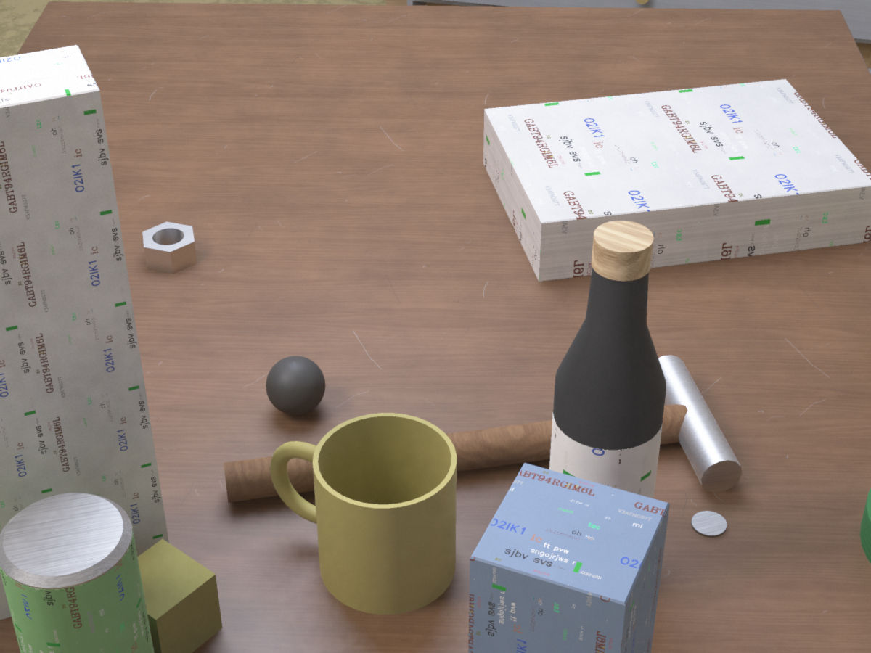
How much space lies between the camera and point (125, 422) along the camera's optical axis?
0.78m

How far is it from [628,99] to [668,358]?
329mm

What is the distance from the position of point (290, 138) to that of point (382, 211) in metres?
0.15

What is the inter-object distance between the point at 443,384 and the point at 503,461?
0.10 m

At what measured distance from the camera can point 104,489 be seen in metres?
0.80

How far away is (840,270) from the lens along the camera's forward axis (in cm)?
111.6

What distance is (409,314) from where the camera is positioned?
1.07 m

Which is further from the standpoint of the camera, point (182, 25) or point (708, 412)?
point (182, 25)

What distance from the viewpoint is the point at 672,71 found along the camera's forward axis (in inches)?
54.85

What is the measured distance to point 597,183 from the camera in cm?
111.7

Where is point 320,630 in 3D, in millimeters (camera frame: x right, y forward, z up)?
(-65, 820, -173)

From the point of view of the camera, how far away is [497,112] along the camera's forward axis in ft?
3.97

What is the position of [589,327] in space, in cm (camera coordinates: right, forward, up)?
(8.0, 75.2, -0.1)

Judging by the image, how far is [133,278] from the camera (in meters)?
1.11

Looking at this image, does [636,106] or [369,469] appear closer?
[369,469]

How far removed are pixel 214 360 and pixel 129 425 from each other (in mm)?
241

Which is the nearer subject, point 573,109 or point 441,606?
point 441,606
